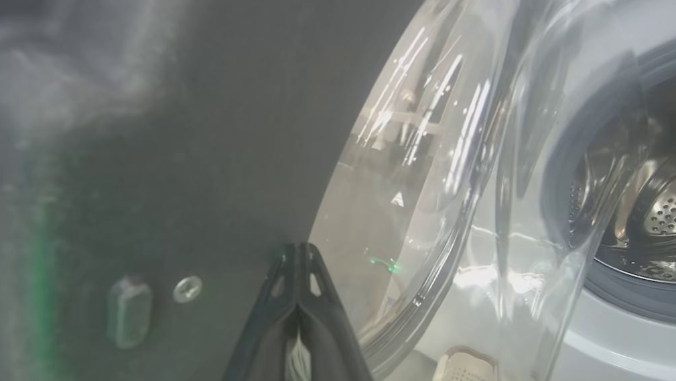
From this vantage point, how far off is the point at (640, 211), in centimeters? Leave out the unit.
62.5
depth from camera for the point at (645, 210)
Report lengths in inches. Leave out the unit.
24.4
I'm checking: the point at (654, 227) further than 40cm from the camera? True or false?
true
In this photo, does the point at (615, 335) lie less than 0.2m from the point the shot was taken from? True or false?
false
